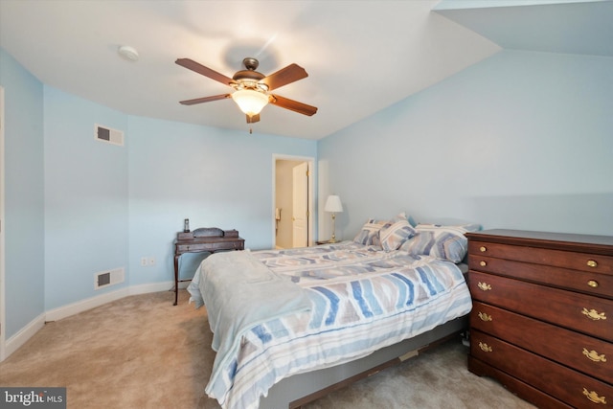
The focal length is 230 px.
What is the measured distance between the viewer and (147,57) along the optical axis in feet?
6.61

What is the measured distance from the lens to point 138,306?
2.92 meters

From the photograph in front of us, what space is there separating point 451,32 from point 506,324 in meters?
2.11

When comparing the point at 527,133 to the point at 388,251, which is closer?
the point at 527,133

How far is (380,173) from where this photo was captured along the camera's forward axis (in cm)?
332

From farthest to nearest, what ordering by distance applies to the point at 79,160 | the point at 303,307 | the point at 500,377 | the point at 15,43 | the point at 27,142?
the point at 79,160, the point at 27,142, the point at 15,43, the point at 500,377, the point at 303,307

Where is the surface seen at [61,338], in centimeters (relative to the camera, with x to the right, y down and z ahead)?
(-233, 127, 222)

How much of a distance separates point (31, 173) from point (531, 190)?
4.56 m

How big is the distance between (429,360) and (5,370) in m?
3.28

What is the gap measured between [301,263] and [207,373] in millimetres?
1061

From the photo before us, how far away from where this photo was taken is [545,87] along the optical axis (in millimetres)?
1801

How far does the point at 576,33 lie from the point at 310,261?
241cm

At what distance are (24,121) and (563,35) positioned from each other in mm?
4438

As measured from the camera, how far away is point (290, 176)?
6.09m

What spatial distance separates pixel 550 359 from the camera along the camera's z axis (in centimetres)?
135

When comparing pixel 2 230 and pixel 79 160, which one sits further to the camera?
pixel 79 160

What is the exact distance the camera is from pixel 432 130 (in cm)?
262

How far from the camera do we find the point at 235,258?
2.16 meters

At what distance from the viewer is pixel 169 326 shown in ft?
8.00

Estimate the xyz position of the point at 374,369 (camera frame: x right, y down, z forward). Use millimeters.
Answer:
(467, 1123, 1589)

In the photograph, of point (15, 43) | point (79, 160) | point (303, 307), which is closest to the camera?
point (303, 307)

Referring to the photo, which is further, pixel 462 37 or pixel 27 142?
pixel 27 142

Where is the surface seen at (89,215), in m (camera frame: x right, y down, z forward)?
(-2.71, 0.14, 2.92)
